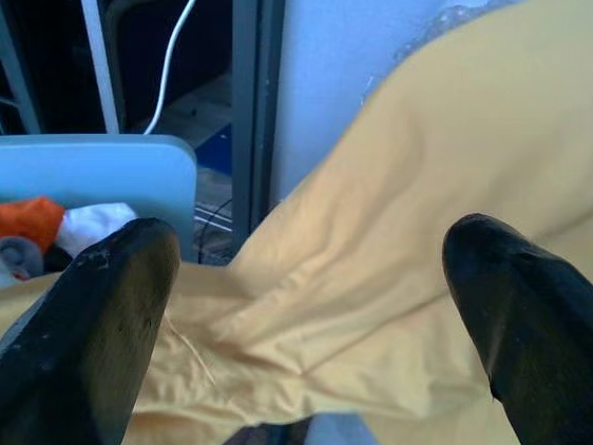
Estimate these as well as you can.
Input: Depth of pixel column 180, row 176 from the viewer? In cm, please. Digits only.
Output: 47.8
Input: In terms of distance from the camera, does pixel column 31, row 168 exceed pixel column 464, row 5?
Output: Yes
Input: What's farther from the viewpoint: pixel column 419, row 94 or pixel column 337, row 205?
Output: pixel column 337, row 205
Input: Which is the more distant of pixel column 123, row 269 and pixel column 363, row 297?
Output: pixel column 363, row 297
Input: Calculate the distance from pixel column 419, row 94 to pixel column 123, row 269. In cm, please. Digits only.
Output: 19.9
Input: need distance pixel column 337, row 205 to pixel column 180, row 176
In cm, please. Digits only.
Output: 26.0
